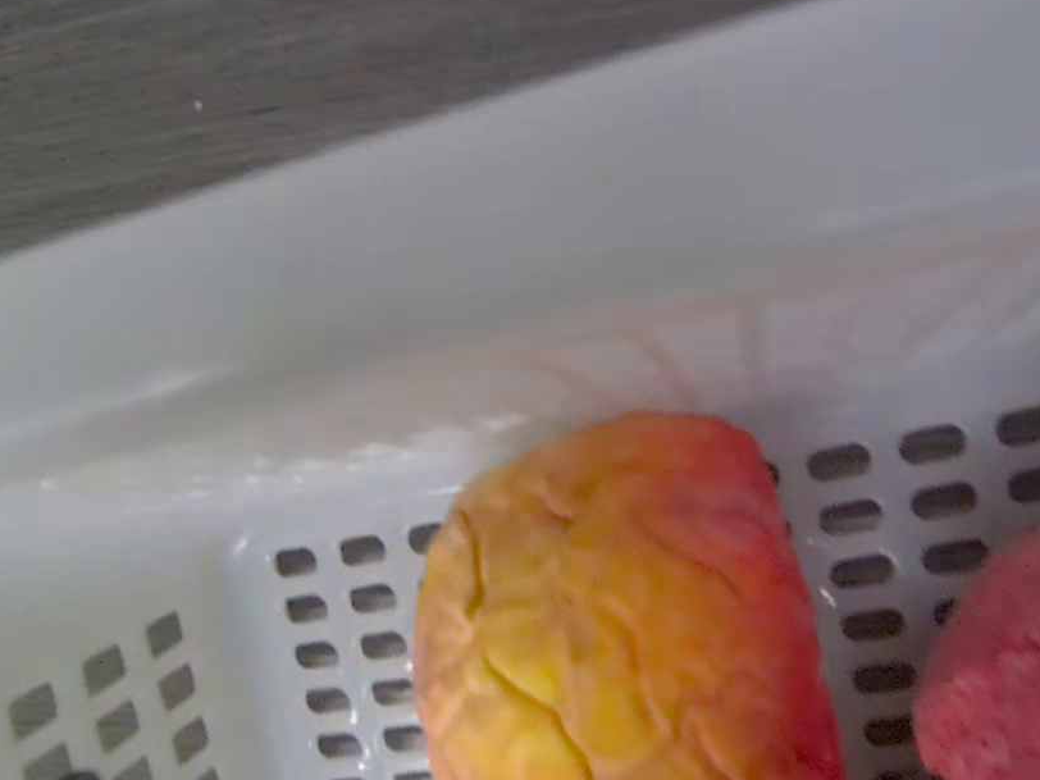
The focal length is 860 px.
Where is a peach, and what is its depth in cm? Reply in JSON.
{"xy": [634, 753], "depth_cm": 10.5}
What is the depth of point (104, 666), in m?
0.162
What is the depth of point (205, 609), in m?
0.181
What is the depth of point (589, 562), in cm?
11.2
